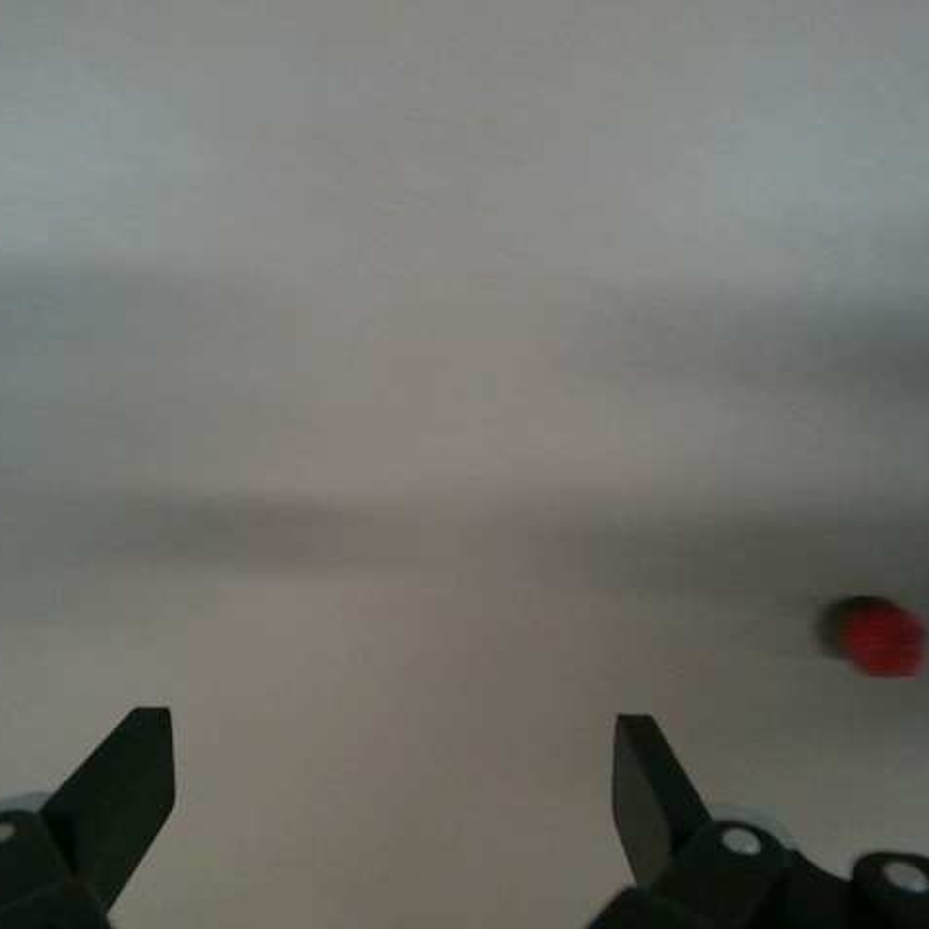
Query: Give the along-axis distance from the fingertip plane to the berry. Measure in cm.
Result: 14.1
Query: Give the lateral move that would center the gripper on the berry. Measure in cm.
Result: right by 19.0
